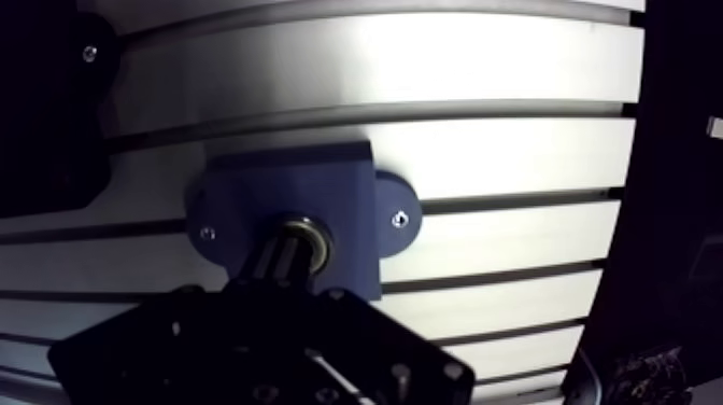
From this vantage point, how far off is the surface at (x=668, y=387)? -> Approximately 60.3 in.
what depth is the surface at (x=433, y=89) at -> Looks like 7.0 in.
Kindly provide the distance between the surface at (x=433, y=89) and the surface at (x=584, y=66). -> roughly 3.1 in
